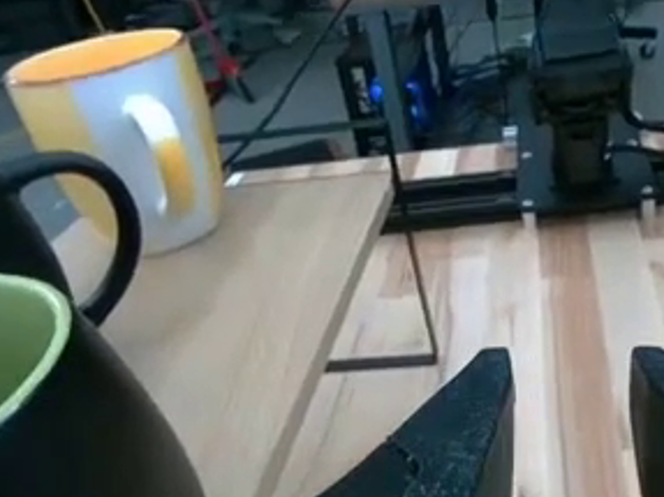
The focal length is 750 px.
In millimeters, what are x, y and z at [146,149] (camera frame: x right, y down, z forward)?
(-86, -48, 390)

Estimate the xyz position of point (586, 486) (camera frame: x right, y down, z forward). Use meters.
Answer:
(0.141, 0.134, 0.399)

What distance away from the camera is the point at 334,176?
0.482 meters

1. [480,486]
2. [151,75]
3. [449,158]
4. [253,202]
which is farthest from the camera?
[449,158]

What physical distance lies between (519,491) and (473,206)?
33.3cm

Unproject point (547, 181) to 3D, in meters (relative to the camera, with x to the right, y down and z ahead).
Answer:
(0.200, -0.063, 0.678)

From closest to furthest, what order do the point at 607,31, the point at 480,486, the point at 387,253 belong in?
the point at 480,486 < the point at 607,31 < the point at 387,253

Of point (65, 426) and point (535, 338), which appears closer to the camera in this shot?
point (65, 426)

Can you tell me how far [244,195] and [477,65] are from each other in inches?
121.39

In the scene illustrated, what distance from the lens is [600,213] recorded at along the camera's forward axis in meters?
0.651

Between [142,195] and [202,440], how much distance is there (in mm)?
156

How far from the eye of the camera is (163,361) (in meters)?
0.345

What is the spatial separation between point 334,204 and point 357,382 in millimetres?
153

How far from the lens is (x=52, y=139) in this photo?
39.5 centimetres

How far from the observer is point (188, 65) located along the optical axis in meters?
0.402

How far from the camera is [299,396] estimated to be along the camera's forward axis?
0.998 feet

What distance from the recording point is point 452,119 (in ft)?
10.031

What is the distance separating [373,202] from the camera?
441mm

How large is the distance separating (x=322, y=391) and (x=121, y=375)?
366mm

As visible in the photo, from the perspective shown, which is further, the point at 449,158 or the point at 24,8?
the point at 24,8

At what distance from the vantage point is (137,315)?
1.260 ft

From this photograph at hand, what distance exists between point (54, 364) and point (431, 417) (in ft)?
0.324

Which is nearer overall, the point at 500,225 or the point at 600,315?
the point at 600,315
